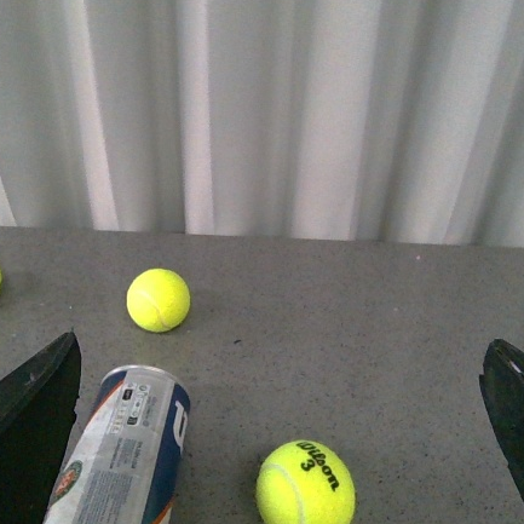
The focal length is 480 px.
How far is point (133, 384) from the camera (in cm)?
37.6
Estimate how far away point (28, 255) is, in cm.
67.4
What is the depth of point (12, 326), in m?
0.543
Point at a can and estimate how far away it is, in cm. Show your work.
Position in the image: (126, 447)
Edge pixels: (77, 442), (179, 463)
Span in pixels = sqrt((179 - 77)^2 + (463 - 442)^2) = 104 px
Actual span: about 7.4 cm
Depth = focal length * actual span / span in pixels = 480 * 7.4 / 104 = 34.2 cm
